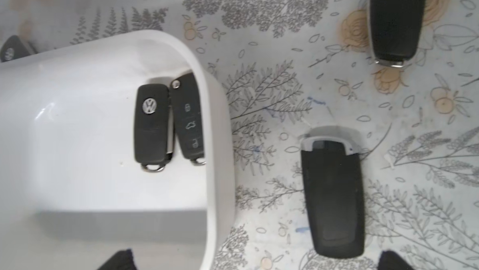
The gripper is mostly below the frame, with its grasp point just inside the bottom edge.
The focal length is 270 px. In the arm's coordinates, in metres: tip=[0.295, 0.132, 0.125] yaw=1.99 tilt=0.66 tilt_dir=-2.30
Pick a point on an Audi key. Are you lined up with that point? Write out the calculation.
Audi key: pixel (397, 8)
Spot straight below the gripper: (301, 205)
Error right in the picture ≈ 0.067 m
Error up in the picture ≈ 0.124 m
Picture right, in the arm's axes = (cos(yaw), sin(yaw)) = (cos(1.99), sin(1.99)) = (-0.407, 0.913)
Picture up, in the arm's axes = (-sin(yaw), cos(yaw)) = (-0.913, -0.407)
Move = error right × picture right + error up × picture up = 0.067 × (-0.407, 0.913) + 0.124 × (-0.913, -0.407) = (-0.140, 0.011) m
Target = tip + move = (0.295, 0.132) + (-0.140, 0.011) = (0.155, 0.143) m
Length of the move = √((-0.140)² + 0.011²) = 0.140 m
Lined up (within 0.02 m)? 0.140 ≥ 0.02, so no
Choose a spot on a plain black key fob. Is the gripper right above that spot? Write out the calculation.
Plain black key fob: pixel (332, 192)
Spot straight below the gripper: (301, 205)
Error right in the picture ≈ 0.023 m
Error up in the picture ≈ 0.013 m
Picture right, in the arm's axes = (cos(yaw), sin(yaw)) = (cos(1.99), sin(1.99)) = (-0.407, 0.913)
Picture up, in the arm's axes = (-sin(yaw), cos(yaw)) = (-0.913, -0.407)
Move = error right × picture right + error up × picture up = 0.023 × (-0.407, 0.913) + 0.013 × (-0.913, -0.407) = (-0.021, 0.016) m
Target = tip + move = (0.295, 0.132) + (-0.021, 0.016) = (0.274, 0.148) m
Length of the move = √((-0.021)² + 0.016²) = 0.026 m
Lined up (within 0.02 m)? 0.026 ≥ 0.02, so no
